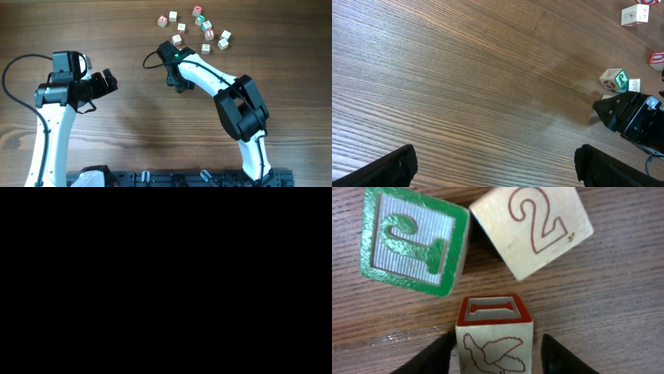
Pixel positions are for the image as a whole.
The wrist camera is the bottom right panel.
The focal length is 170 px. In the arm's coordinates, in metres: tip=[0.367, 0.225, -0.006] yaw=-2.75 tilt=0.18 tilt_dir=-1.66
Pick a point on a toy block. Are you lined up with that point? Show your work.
Toy block: pixel (503, 342)
Where the gripper would land: (496, 341)
Error right in the image: about 0.001 m
Error up in the image: about 0.015 m
Image right, in the arm's axes = (cos(yaw), sin(yaw)) = (cos(-2.75), sin(-2.75)) = (-0.924, -0.382)
Image up, in the arm's axes = (-sin(yaw), cos(yaw)) = (0.382, -0.924)
Move = error right * image right + error up * image up = 0.001 * (-0.924, -0.382) + 0.015 * (0.382, -0.924) = (0.005, -0.014) m
Goal = tip + move = (0.367, 0.225) + (0.005, -0.014) = (0.372, 0.211) m
Distance to move = sqrt(0.005^2 + (-0.014)^2) = 0.015 m
Lined up (within 0.02 m)? 0.015 < 0.02, so yes
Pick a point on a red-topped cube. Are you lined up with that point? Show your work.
Red-topped cube: pixel (494, 311)
Where the gripper would land: (496, 341)
Error right in the image: about -0.002 m
Error up in the image: about 0.025 m
Image right, in the arm's axes = (cos(yaw), sin(yaw)) = (cos(-2.75), sin(-2.75)) = (-0.924, -0.382)
Image up, in the arm's axes = (-sin(yaw), cos(yaw)) = (0.382, -0.924)
Move = error right * image right + error up * image up = -0.002 * (-0.924, -0.382) + 0.025 * (0.382, -0.924) = (0.011, -0.022) m
Goal = tip + move = (0.367, 0.225) + (0.011, -0.022) = (0.378, 0.203) m
Distance to move = sqrt(0.011^2 + (-0.022)^2) = 0.025 m
Lined up (within 0.02 m)? 0.025 >= 0.02, so no
